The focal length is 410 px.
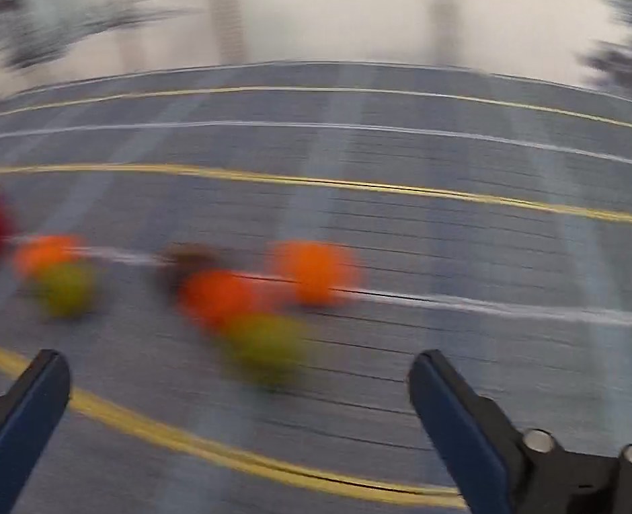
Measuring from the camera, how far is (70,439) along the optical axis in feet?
0.54

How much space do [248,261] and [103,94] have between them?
1.622ft

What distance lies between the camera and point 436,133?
379 millimetres

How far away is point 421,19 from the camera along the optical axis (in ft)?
2.46

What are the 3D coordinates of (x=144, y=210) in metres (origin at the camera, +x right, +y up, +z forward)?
(-0.134, 0.036, 0.306)

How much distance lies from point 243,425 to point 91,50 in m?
1.41

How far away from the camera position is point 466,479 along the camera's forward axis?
78 mm

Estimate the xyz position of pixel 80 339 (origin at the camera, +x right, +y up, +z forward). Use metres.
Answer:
(-0.135, -0.050, 0.210)

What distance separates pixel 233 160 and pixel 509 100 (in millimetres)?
345

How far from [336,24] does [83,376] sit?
0.85 meters

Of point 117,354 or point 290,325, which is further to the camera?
point 117,354

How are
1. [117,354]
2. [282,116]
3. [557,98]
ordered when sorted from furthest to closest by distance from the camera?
[557,98]
[282,116]
[117,354]

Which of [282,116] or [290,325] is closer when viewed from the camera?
[290,325]

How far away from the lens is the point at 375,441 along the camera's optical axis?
6.65 inches

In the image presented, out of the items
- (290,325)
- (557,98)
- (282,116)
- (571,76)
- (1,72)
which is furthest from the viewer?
(1,72)

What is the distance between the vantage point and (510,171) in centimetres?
32.5

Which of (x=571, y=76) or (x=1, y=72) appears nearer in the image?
(x=571, y=76)

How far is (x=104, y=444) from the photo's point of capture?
16.4 cm

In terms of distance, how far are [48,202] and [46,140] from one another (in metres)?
0.19

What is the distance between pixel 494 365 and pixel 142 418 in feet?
0.57

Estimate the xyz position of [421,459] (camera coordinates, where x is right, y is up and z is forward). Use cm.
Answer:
(4.9, -8.7, 16.1)

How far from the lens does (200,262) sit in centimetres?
22.7

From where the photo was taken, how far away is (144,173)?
1.144 feet
